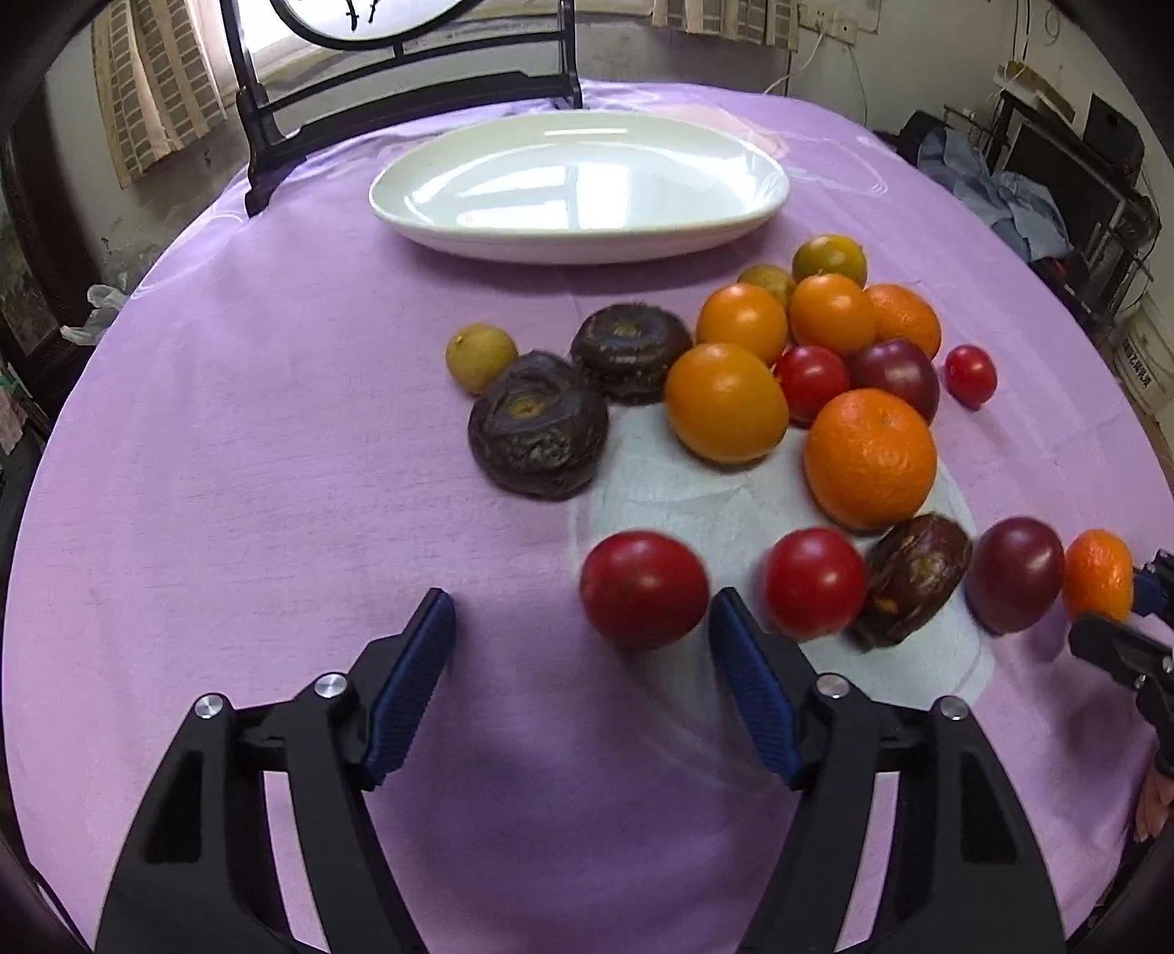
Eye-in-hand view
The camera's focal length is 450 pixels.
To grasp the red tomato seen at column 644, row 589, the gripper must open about 3.0 centimeters.
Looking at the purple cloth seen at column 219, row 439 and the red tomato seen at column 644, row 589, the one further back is the purple cloth.
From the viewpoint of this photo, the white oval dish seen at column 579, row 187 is 24.3 centimeters away.
